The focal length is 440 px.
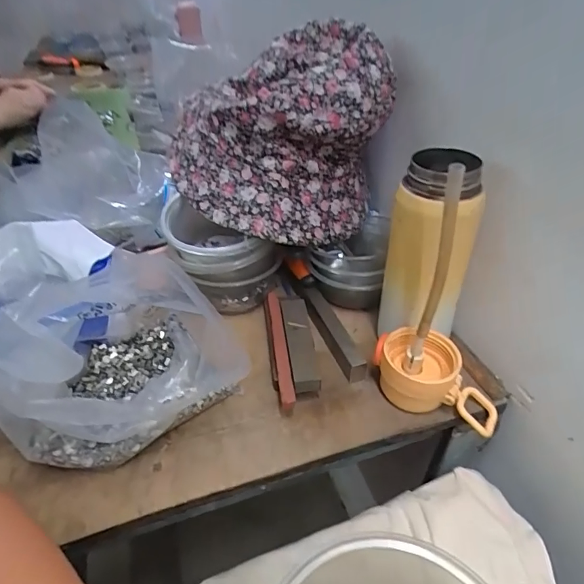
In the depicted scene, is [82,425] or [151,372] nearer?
[82,425]

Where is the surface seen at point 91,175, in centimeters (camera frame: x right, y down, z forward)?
(-20.5, -11.9, 44.6)

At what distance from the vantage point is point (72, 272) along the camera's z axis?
373 mm

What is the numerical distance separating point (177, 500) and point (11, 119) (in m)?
0.898

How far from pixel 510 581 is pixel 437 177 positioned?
29.6cm

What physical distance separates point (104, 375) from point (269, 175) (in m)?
0.236

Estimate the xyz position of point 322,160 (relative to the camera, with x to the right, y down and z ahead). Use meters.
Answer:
(0.031, -0.134, 0.442)

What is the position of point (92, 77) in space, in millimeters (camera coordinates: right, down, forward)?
(-592, -636, 1293)

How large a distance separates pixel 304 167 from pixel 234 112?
81 millimetres

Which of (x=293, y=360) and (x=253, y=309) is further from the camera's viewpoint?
(x=253, y=309)

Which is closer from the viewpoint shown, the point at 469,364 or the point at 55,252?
the point at 55,252

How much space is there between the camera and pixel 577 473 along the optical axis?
0.534 m

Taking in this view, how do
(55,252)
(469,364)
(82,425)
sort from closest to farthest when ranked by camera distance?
1. (82,425)
2. (55,252)
3. (469,364)

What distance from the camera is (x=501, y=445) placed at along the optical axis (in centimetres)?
53.3

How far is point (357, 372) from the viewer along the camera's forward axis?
0.422m

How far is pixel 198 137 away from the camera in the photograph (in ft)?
1.488

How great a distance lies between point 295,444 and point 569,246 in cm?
36.9

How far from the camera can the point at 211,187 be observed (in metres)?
0.436

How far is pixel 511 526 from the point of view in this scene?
0.342m

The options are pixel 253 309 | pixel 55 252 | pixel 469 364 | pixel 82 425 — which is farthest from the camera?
pixel 253 309

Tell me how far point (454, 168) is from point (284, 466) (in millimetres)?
250

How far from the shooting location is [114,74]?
1.243m

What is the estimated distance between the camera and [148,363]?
1.306 feet
